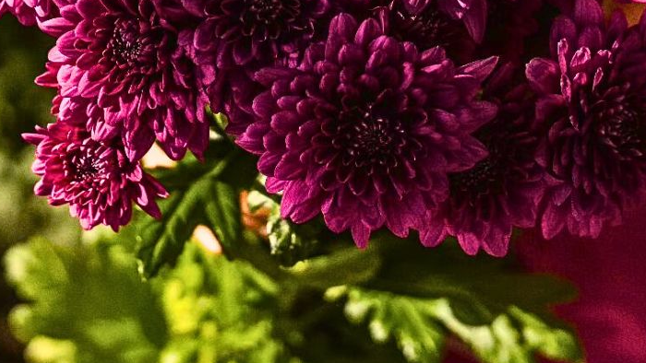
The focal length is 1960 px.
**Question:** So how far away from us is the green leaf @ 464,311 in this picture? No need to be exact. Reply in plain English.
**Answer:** Approximately 0.74 m.

